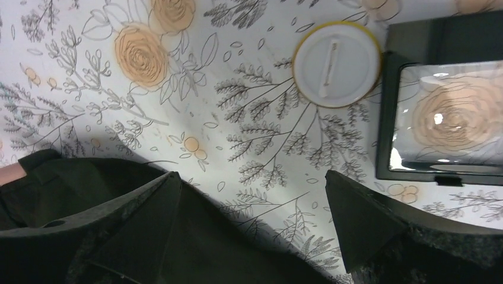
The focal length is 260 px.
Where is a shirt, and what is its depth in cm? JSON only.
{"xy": [70, 183], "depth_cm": 20.3}
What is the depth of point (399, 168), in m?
0.142
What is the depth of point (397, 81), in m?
0.120
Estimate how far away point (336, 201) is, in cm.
13.3
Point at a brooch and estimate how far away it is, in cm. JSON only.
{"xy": [336, 64], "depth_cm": 12.7}
